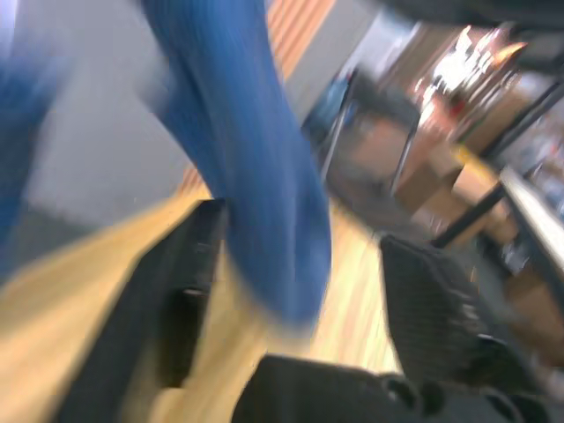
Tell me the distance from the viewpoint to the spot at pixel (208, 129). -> Depth: 9.1 cm.
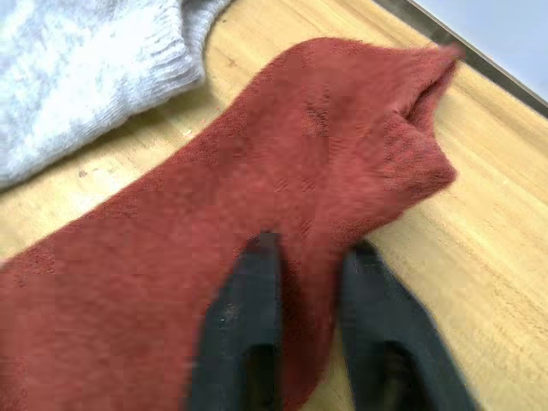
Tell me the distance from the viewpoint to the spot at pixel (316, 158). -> Depth: 10.8 cm.
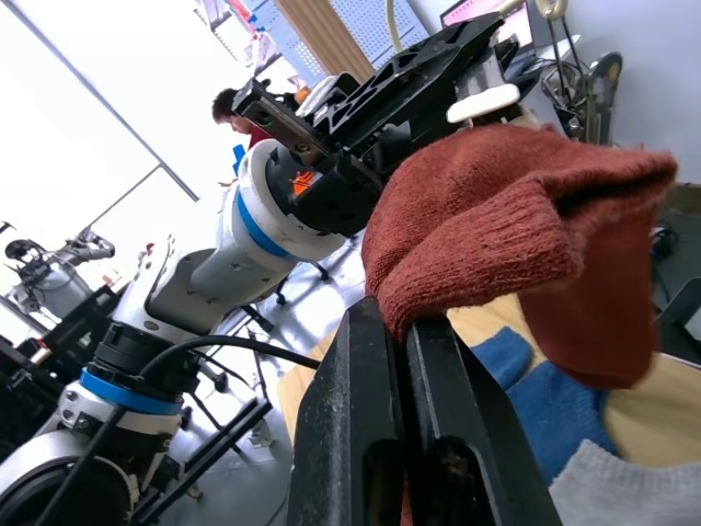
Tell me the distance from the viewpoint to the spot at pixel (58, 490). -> Depth: 22.1 cm.
